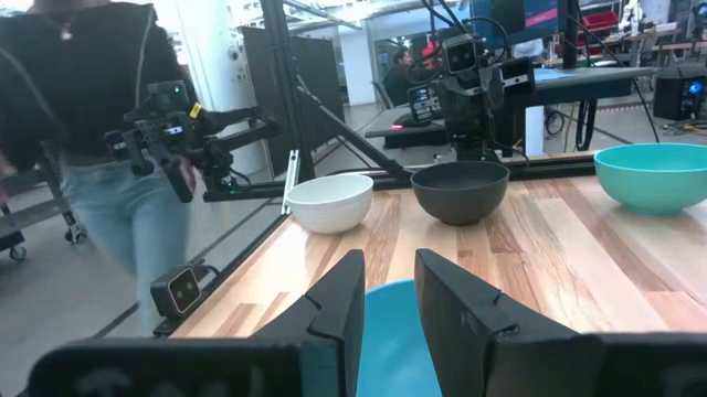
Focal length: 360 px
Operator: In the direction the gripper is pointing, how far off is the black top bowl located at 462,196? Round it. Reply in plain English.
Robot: I'd say 15 in.
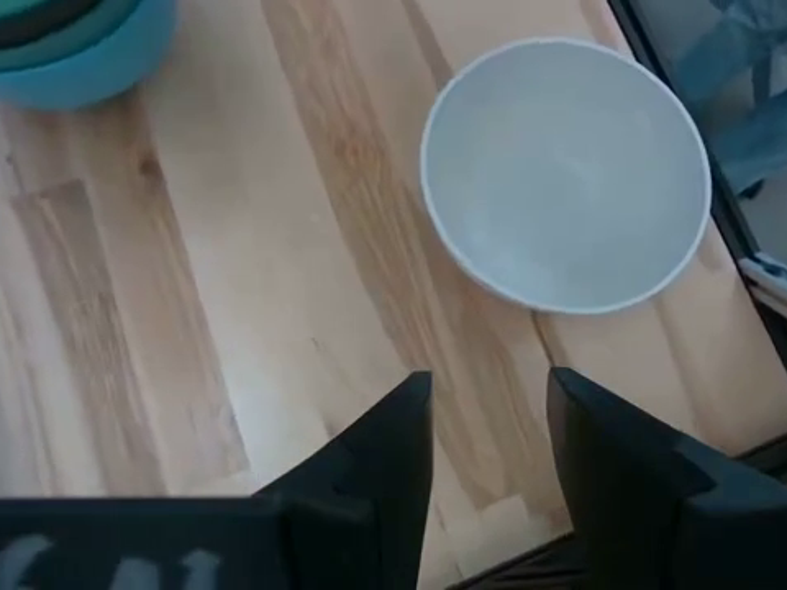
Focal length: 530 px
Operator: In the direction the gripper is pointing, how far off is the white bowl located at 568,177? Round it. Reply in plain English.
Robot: I'd say 10 in.
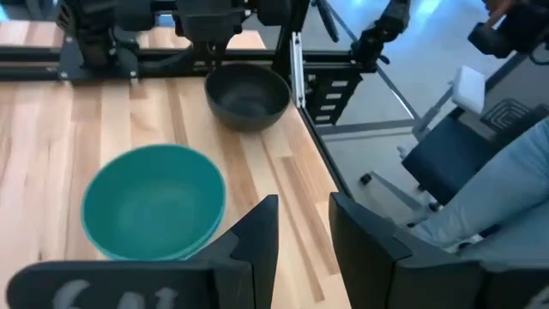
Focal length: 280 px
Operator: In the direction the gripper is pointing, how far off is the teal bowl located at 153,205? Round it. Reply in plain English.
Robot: I'd say 9 in.
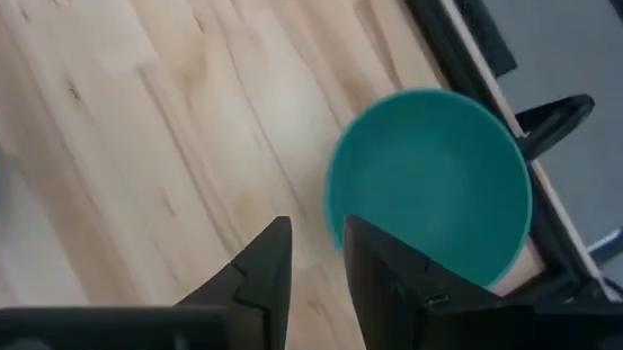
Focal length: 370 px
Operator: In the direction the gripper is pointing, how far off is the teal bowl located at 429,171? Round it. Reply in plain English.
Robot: I'd say 7 in.
